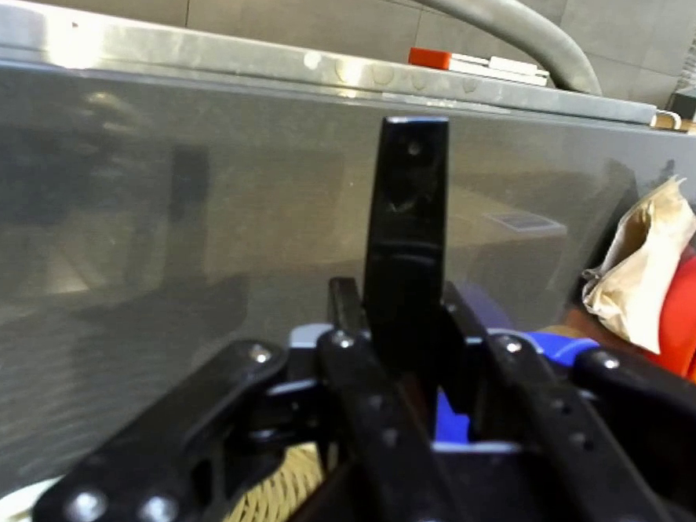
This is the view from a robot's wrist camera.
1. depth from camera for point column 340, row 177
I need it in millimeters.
Depth: 227 millimeters.
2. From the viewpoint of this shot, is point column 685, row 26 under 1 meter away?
No
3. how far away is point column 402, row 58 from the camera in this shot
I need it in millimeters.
Looks like 1424 millimeters.
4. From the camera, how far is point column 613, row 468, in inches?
Roughly 3.4 inches.
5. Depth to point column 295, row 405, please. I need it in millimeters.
Somewhere near 122 millimeters.
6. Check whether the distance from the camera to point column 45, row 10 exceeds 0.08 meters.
Yes
